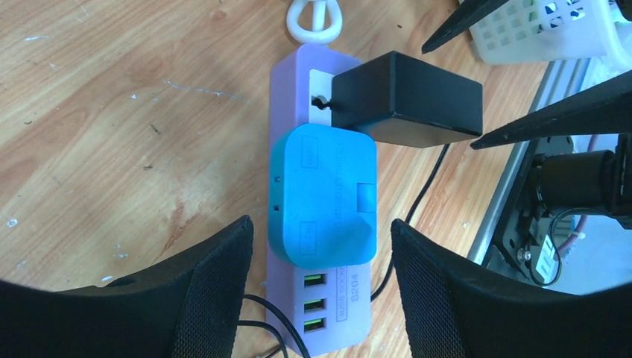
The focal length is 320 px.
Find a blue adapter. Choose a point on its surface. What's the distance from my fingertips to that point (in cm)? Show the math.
Where the fingertips would meet: at (320, 222), depth ≈ 14.9 cm
Blue adapter: at (323, 160), depth ≈ 14.6 cm
Ahead = object depth - fingertip depth = 14.6 - 14.9 = -0.3 cm
Right of the fingertips ≈ 0.2 cm
Down from the fingertips ≈ -2.8 cm
Total distance = √(ahead² + right² + down²) = √((-0.3)² + 0.2² + (-2.8)²) = 2.8 cm
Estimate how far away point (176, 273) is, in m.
0.08
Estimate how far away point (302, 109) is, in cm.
16.1
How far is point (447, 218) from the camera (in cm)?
26.8
